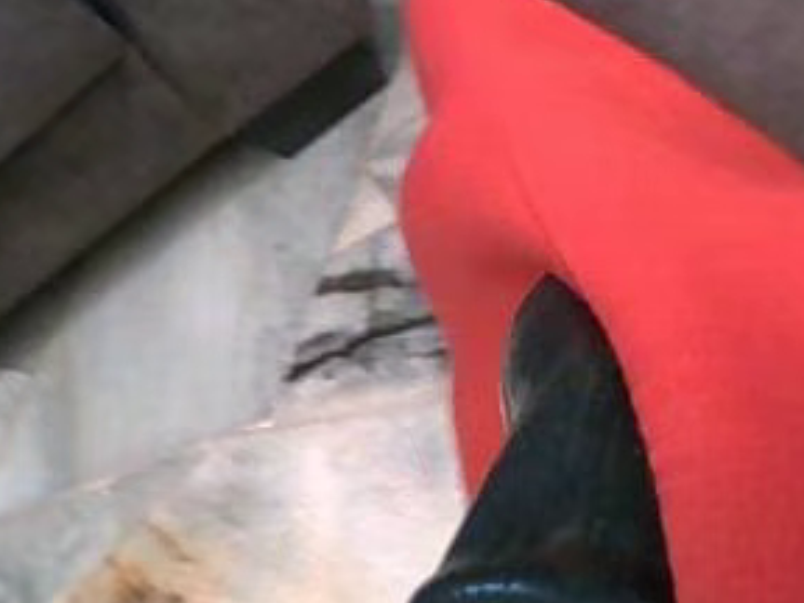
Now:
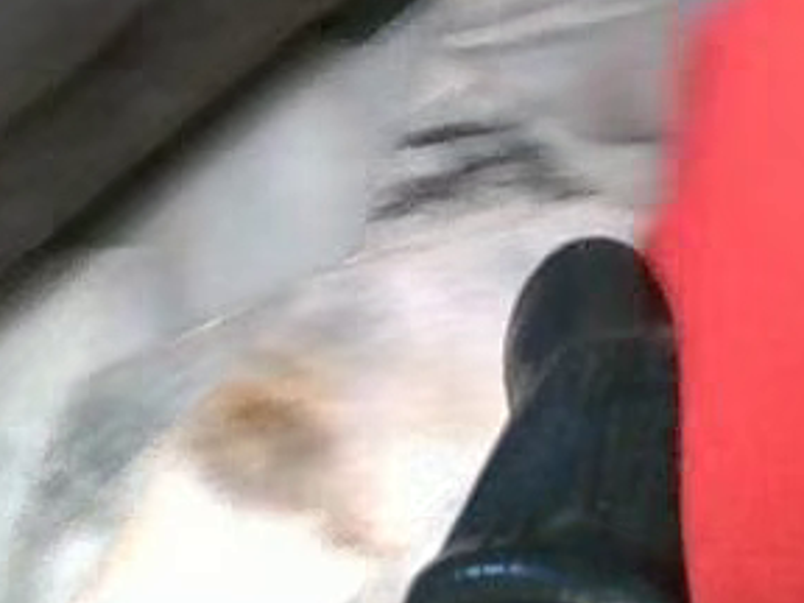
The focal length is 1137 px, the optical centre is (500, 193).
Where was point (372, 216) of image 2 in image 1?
[283, 374]
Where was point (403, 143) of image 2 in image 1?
[320, 288]
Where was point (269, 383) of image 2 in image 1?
[156, 567]
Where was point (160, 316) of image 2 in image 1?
[51, 465]
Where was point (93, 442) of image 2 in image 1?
out of view
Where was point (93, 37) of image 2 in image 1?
out of view
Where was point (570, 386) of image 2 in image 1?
on the gripper
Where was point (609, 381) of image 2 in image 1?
on the gripper
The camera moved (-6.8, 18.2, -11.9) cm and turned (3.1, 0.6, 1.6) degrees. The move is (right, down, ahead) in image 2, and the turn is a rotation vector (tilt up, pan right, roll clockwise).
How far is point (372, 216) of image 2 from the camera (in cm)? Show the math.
Same point in image 1: (283, 374)
Lens distortion: small
Corrected for the turn = (283, 374) rotated by (-3.1, -0.6, -1.6) degrees = (274, 444)
Parallax in y = 444 - 216 = 228 px
Pixels from centre = 444 - 193 = 251 px
Depth = (focal length · move down - pixels from centre · move ahead) / parallax = (1137 · 18.2 - 251 · (-11.9)) / 228 = (20693.4 - (-2986.9)) / 228 = 23680.3 / 228 = 103.9 cm
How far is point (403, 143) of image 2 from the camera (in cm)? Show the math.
Same point in image 1: (320, 288)
Lens distortion: small
Corrected for the turn = (320, 288) rotated by (-3.1, -0.6, -1.6) degrees = (310, 356)
Parallax in y = 356 - 143 = 213 px
Pixels from centre = 356 - 193 = 163 px
Depth = (focal length · move down - pixels from centre · move ahead) / parallax = (1137 · 18.2 - 163 · (-11.9)) / 213 = (20693.4 - (-1939.7)) / 213 = 22633.1 / 213 = 106.3 cm
